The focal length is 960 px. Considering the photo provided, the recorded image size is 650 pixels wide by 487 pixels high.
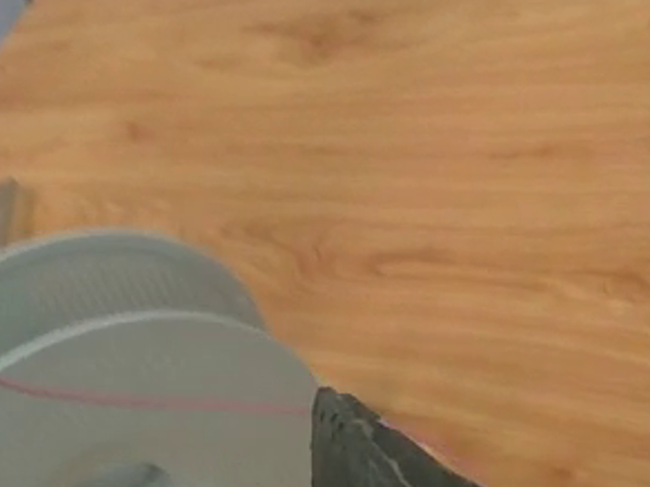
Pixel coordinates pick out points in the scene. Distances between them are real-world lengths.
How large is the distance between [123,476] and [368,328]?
177 millimetres

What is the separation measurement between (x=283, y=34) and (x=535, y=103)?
0.23 m

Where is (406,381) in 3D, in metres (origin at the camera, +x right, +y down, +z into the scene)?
(0.039, 0.070, 0.495)

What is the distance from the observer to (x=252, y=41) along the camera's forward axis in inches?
29.80

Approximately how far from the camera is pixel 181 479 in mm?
390

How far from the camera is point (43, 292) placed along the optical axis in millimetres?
384

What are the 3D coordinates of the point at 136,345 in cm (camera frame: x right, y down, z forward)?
(-6.9, 3.7, 34.3)

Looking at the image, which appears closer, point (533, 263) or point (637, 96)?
point (533, 263)

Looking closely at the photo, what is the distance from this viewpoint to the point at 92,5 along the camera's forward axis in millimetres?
924

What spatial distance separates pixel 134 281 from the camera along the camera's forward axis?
1.323ft

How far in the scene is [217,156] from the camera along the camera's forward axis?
682mm

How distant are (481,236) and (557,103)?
0.10 meters

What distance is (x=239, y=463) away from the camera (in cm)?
39.9

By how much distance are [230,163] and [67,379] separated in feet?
1.16

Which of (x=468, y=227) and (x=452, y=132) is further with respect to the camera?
(x=452, y=132)

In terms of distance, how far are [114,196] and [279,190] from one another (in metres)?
0.15

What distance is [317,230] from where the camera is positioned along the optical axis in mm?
592

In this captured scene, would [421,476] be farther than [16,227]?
No

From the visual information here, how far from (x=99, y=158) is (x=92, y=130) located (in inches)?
1.79

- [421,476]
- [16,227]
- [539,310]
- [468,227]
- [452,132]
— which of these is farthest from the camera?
[16,227]

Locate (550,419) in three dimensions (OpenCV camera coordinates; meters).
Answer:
(0.098, 0.079, 0.450)

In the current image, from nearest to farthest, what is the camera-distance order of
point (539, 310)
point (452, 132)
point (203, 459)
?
1. point (203, 459)
2. point (539, 310)
3. point (452, 132)

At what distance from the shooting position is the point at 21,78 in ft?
2.96
